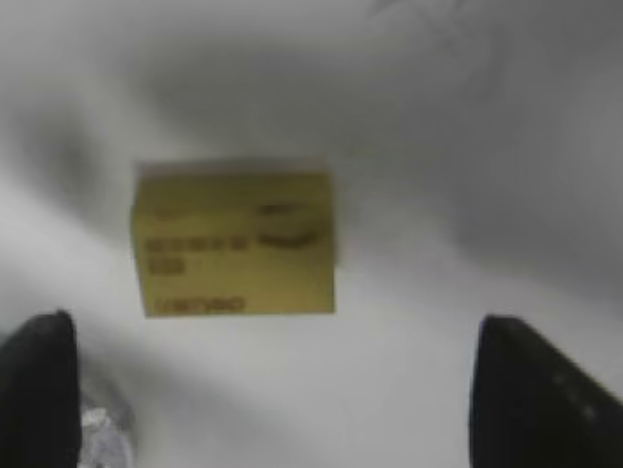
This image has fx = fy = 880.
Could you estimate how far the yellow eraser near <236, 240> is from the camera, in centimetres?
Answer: 14.0 centimetres
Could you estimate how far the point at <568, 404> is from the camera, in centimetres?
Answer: 9.7 centimetres
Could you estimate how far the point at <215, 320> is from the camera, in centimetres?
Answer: 16.4 centimetres
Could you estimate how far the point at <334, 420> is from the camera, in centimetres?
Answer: 18.0 centimetres
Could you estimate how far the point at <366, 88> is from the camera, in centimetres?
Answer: 13.6 centimetres
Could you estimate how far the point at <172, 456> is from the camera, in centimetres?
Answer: 18.6 centimetres
